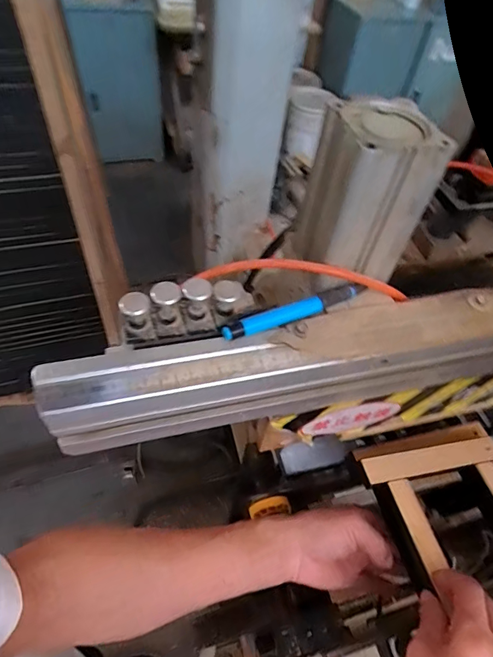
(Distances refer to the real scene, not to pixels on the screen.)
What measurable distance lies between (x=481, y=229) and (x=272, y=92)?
0.43m

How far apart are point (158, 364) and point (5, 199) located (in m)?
0.41

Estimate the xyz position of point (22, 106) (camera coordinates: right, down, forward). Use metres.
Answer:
(-0.244, -0.242, 0.452)

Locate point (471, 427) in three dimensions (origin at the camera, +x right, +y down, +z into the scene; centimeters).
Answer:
(28.3, 12.5, 52.3)

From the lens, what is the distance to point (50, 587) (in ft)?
1.06

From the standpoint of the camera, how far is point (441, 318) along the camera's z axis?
326 mm

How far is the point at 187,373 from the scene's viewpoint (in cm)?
28.4

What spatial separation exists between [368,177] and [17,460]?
5.394 feet

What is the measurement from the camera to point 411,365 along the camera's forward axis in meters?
0.35

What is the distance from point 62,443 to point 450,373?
0.34m

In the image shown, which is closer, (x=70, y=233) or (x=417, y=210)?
(x=417, y=210)

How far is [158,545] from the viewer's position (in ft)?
1.24

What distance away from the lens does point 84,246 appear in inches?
25.09

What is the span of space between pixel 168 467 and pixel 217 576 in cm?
130.0

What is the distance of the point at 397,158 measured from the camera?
0.808 feet

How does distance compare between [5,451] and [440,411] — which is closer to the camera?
[440,411]

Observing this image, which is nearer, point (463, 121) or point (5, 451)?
point (463, 121)

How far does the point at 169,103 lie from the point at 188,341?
8.772 ft

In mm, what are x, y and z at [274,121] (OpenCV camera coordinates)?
(52, -380, 763)

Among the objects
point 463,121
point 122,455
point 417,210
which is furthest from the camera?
point 122,455

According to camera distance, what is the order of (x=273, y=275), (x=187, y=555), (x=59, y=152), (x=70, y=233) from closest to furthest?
(x=187, y=555)
(x=273, y=275)
(x=59, y=152)
(x=70, y=233)

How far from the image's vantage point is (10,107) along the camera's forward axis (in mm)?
458

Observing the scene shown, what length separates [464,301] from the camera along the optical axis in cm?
34.1
